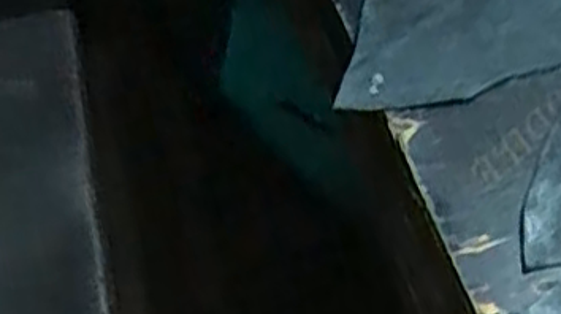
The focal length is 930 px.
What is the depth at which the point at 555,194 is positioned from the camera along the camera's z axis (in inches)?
14.88

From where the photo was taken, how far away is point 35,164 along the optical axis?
0.759 meters

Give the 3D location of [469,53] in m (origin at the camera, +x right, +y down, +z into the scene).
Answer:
(0.086, -0.047, 0.423)

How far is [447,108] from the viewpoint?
1.349ft

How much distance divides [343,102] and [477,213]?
79mm

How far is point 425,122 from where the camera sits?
40.6 centimetres

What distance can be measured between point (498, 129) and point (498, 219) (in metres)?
0.045

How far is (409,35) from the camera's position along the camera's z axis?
0.430 m

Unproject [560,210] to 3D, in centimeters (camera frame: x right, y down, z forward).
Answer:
(11.3, 2.1, 37.3)

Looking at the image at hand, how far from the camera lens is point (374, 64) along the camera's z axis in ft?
1.384

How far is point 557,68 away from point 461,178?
0.073 meters

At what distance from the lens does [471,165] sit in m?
0.391

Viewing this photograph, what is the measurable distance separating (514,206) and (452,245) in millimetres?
32

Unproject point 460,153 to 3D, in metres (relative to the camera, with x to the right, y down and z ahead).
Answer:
(0.077, -0.002, 0.396)

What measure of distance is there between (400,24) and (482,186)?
93mm

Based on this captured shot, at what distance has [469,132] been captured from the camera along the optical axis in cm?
40.2

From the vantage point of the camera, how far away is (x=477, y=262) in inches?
14.36
